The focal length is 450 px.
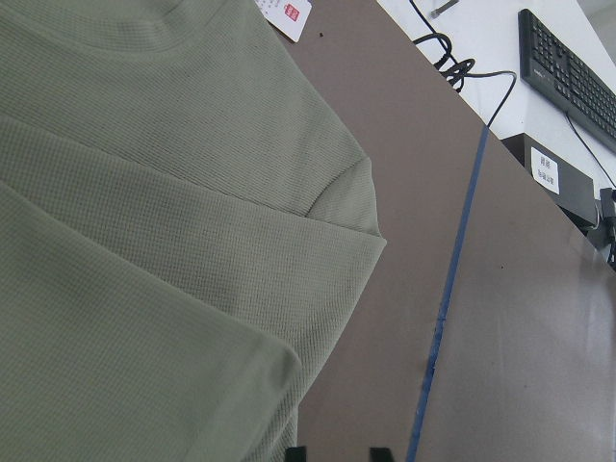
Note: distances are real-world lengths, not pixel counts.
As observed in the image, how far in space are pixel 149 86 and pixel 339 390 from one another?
0.764 feet

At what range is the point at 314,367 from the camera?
284mm

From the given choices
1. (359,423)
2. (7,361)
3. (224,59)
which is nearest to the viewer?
(7,361)

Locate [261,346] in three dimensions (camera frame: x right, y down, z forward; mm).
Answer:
(-29, 69, 274)

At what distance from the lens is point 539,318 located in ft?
1.655

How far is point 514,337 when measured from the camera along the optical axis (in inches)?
18.34

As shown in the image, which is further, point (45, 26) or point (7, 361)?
point (45, 26)

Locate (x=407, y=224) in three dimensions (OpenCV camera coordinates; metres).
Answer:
(0.085, -0.008, 0.385)

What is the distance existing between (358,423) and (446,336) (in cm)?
12.2

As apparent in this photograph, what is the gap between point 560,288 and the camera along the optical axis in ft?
1.792

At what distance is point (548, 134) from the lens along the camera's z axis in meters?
0.820

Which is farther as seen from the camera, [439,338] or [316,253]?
[439,338]

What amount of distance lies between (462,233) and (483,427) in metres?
0.181

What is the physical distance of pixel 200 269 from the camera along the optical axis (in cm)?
26.0

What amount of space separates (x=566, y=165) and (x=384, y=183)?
473 millimetres

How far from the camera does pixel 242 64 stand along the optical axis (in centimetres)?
29.8

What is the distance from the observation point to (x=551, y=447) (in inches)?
19.04

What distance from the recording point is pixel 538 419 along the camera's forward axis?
0.476 meters

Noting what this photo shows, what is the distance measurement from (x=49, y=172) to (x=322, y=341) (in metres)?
0.185

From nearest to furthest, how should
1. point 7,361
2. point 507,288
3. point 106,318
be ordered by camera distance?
point 7,361 < point 106,318 < point 507,288

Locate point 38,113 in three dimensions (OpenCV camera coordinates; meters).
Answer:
(-0.133, -0.060, 0.221)

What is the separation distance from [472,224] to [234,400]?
29.9cm

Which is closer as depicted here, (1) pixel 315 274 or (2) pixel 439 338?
(1) pixel 315 274
